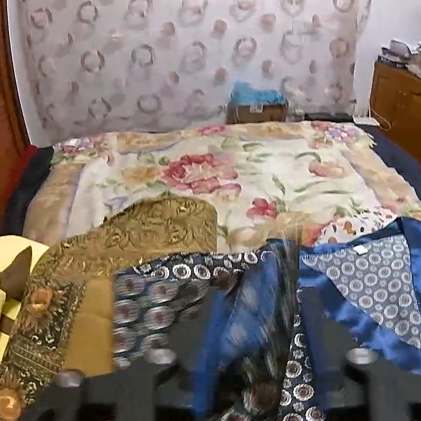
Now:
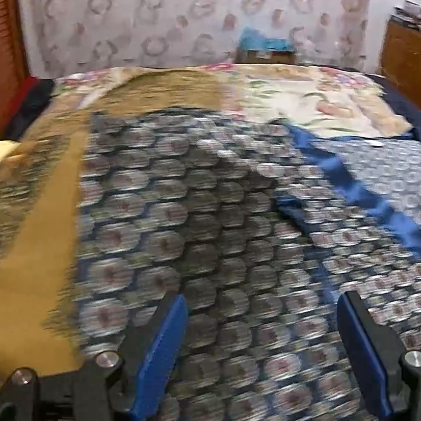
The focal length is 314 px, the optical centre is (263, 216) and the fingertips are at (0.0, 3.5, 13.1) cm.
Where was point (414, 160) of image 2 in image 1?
[396, 265]
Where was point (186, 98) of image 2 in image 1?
[184, 236]
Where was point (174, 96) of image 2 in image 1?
[171, 232]
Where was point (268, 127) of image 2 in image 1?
[264, 254]
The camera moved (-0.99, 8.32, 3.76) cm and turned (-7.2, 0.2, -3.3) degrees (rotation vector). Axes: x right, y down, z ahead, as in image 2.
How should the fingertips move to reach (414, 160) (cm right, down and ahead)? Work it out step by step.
In image 1: (396, 265)
Lens distortion: too large to triangulate
Depth by eye ~ 31.6 cm
Right of the camera ~ 16.7 cm
Down from the camera ~ -6.2 cm
Offset = (right, down, depth) - fingertips = (16.7, -6.2, 31.6) - (0.0, 3.5, 13.1) = (16.7, -9.7, 18.5) cm
If I closed now, would that point be between the fingertips? no
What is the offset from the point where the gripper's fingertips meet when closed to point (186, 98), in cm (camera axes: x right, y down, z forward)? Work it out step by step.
In image 1: (184, 236)
Lens distortion: too large to triangulate
Depth by eye ~ 26.4 cm
Right of the camera ~ -7.0 cm
Down from the camera ~ -10.7 cm
Offset = (right, down, depth) - fingertips = (-7.0, -10.7, 26.4) - (0.0, 3.5, 13.1) = (-7.0, -14.2, 13.3) cm
If I closed now, would that point be between the fingertips? no
